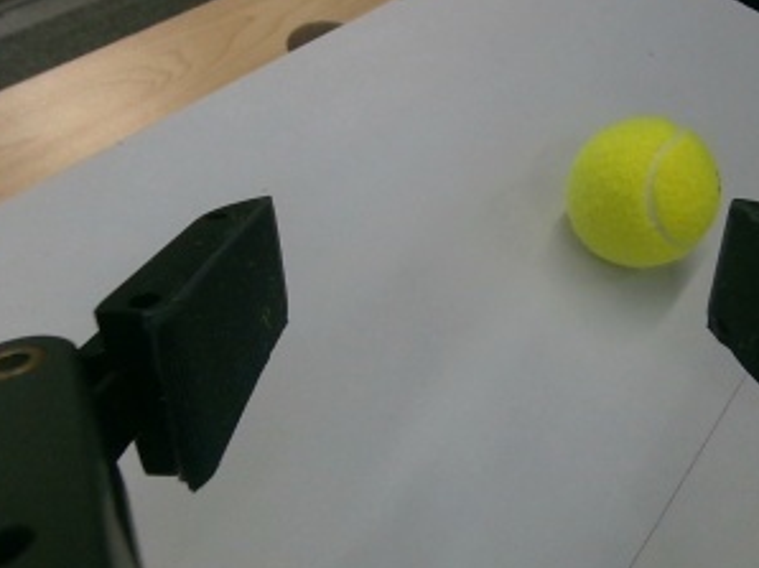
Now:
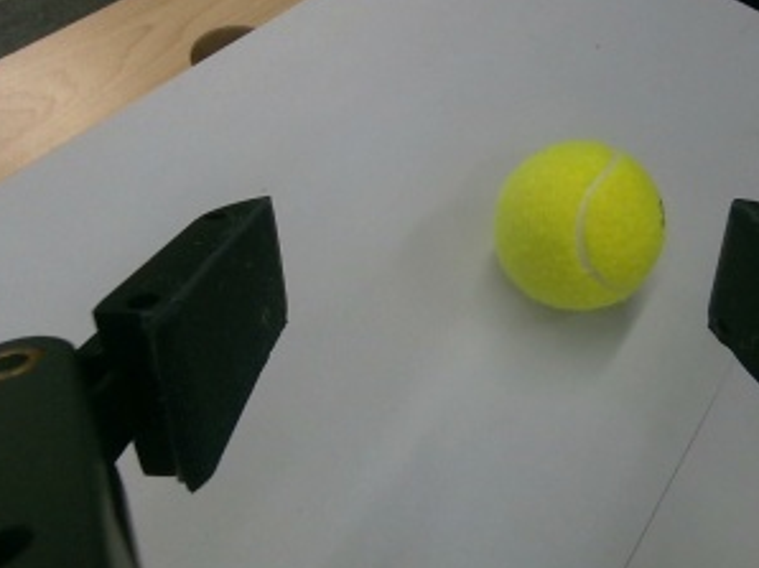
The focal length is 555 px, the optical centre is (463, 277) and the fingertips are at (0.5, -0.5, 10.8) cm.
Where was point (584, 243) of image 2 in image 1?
[653, 198]
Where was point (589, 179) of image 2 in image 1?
[658, 145]
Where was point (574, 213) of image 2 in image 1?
[645, 172]
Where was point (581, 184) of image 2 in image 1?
[652, 149]
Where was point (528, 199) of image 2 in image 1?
[603, 161]
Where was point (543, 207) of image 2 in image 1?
[618, 167]
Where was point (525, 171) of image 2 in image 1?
[599, 140]
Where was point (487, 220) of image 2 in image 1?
[554, 192]
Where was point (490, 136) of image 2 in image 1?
[556, 123]
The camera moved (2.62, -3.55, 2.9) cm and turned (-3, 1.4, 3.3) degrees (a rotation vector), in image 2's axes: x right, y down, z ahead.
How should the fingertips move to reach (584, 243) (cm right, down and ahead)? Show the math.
Same point in image 1: (653, 198)
Lens distortion: small
Without the rotation = (653, 198) rotated by (3, -1.4, -3.3) degrees = (634, 158)
Shift in y = 158 - 243 = -85 px
Pixels from centre = 158 - 277 = -119 px
Depth = (focal length * move down - pixels from centre * move ahead) / shift = (555 * (-3.55) - (-119) * 2.9) / (-85) = (-1970.25 - (-345.1)) / (-85) = -1625.15 / (-85) = 19.1 cm
Right of the camera = (x - centre x) * depth / focal length = (584 - 463) * 19.1 / 555 = 4.2 cm
Down from the camera = (y - centre y) * depth / focal length = (243 - 277) * 19.1 / 555 = -1.2 cm
Offset = (right, down, depth) - fingertips = (4.2, -1.2, 19.1) - (0.5, -0.5, 10.8) = (3.7, -0.7, 8.3) cm
Between the fingers? no
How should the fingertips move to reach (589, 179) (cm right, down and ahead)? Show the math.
Same point in image 1: (658, 145)
Lens distortion: small
Without the rotation = (658, 145) rotated by (3, -1.4, -3.3) degrees = (637, 104)
Shift in y = 104 - 179 = -75 px
Pixels from centre = 104 - 277 = -173 px
Depth = (focal length * move down - pixels from centre * move ahead) / shift = (555 * (-3.55) - (-173) * 2.9) / (-75) = (-1970.25 - (-501.7)) / (-75) = -1468.55 / (-75) = 19.6 cm
Right of the camera = (x - centre x) * depth / focal length = (589 - 463) * 19.6 / 555 = 4.4 cm
Down from the camera = (y - centre y) * depth / focal length = (179 - 277) * 19.6 / 555 = -3.5 cm
Offset = (right, down, depth) - fingertips = (4.4, -3.5, 19.6) - (0.5, -0.5, 10.8) = (3.9, -3.0, 8.8) cm
Between the fingers? no
